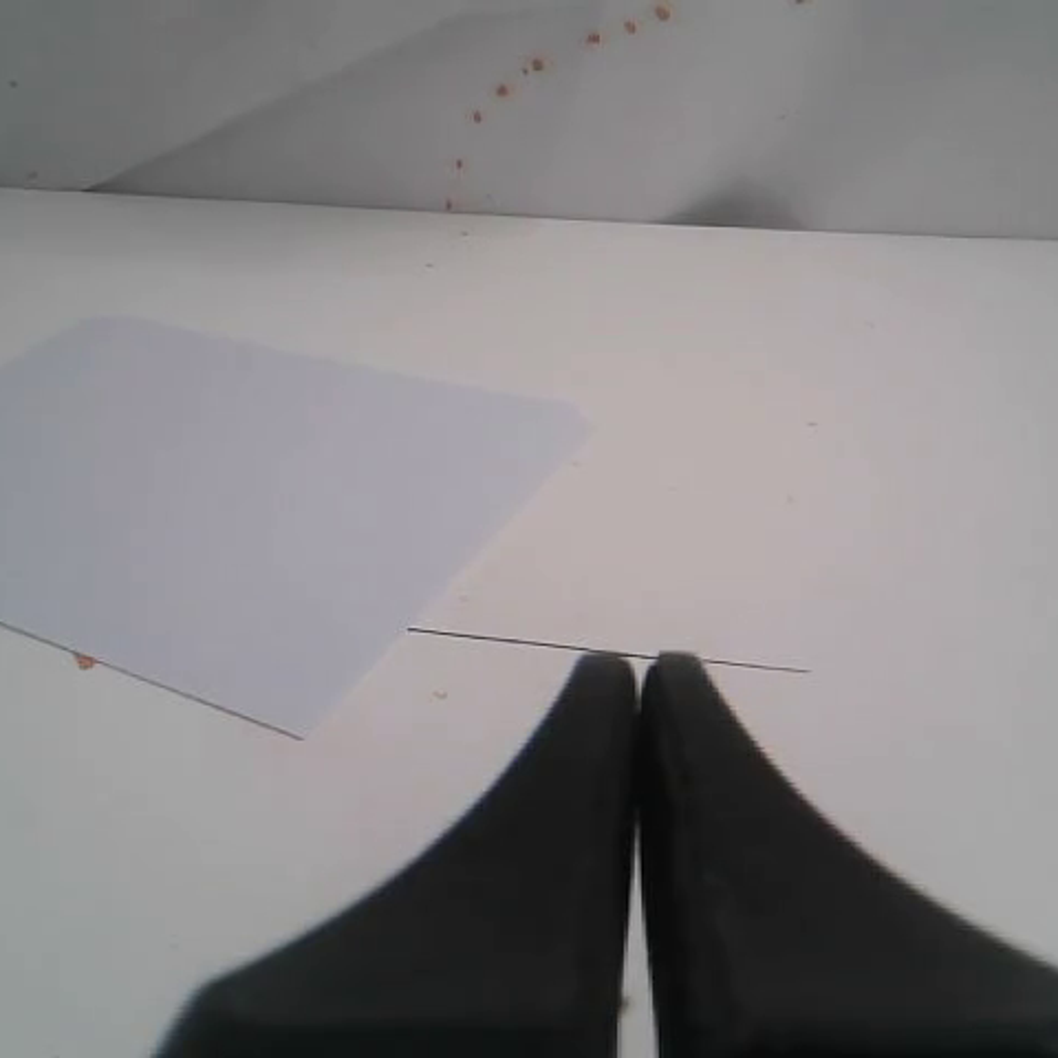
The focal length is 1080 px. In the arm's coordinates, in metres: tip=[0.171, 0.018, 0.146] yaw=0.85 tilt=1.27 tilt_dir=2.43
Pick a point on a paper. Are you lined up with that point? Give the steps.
Paper: pixel (214, 516)
Where the gripper would land, going straight down: below the image
Error right in the image: about -0.169 m
Error up in the image: about 0.270 m
Image right, in the arm's axes = (cos(yaw), sin(yaw)) = (cos(0.85), sin(0.85)) = (0.660, 0.751)
Image up, in the arm's axes = (-sin(yaw), cos(yaw)) = (-0.751, 0.660)
Move = error right * image right + error up * image up = -0.169 * (0.660, 0.751) + 0.270 * (-0.751, 0.660) = (-0.314, 0.051) m
New position = tip + move = (0.171, 0.018) + (-0.314, 0.051) = (-0.143, 0.069) m
Length of the move = sqrt((-0.314)^2 + 0.051^2) = 0.318 m
Lined up (within 0.02 m)? 0.318 >= 0.02, so no
